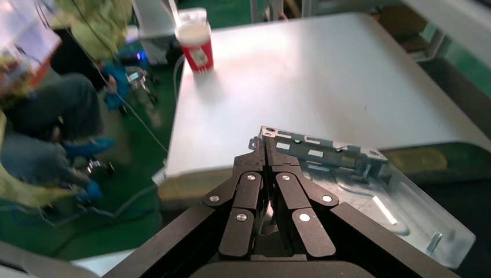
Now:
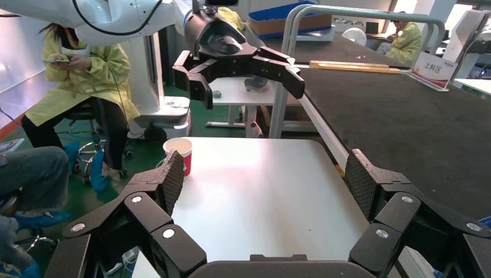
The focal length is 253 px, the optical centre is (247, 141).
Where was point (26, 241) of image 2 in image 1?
[83, 166]
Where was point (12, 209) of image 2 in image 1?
[59, 138]
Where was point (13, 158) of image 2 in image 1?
[41, 90]
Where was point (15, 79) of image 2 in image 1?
[26, 19]
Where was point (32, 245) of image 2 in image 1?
[88, 168]
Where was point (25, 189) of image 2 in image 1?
[64, 119]
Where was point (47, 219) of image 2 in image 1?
[95, 147]
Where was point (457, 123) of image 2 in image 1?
out of view
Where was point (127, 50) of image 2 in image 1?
out of view
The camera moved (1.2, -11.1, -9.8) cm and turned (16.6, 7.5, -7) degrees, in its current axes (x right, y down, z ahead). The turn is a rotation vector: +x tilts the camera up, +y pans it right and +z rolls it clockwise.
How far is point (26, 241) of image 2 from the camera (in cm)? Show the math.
Match in image 1: (83, 166)
Lens distortion: small
Corrected for the turn = (83, 166) rotated by (-16.6, -7.5, 7) degrees = (11, 225)
Shift in y = 225 − 241 = -16 px
Pixels from centre = 225 − 141 = 84 px
Depth = (focal length × move down − pixels from centre × move ahead) / shift = (253 × (-11.1) − 84 × (-9.8)) / (-16) = (-2808.3 − (-823.2)) / (-16) = -1985.1 / (-16) = 124.1 cm
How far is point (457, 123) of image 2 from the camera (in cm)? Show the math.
Match in image 1: out of view, so can't triangulate
Depth by eye ≈ 69.0 cm
